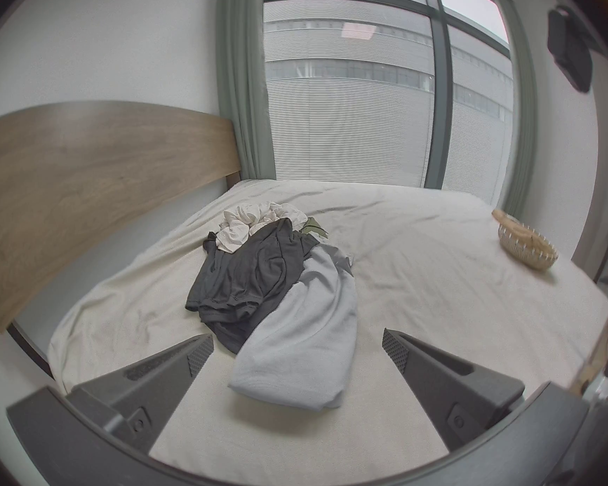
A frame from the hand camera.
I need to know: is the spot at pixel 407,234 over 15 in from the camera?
yes
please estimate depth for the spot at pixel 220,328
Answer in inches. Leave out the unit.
9
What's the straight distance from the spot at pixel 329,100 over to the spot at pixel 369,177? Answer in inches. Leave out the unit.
26
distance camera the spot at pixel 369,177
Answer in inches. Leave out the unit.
55
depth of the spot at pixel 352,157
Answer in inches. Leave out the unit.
52
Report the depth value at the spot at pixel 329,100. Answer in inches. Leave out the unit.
45
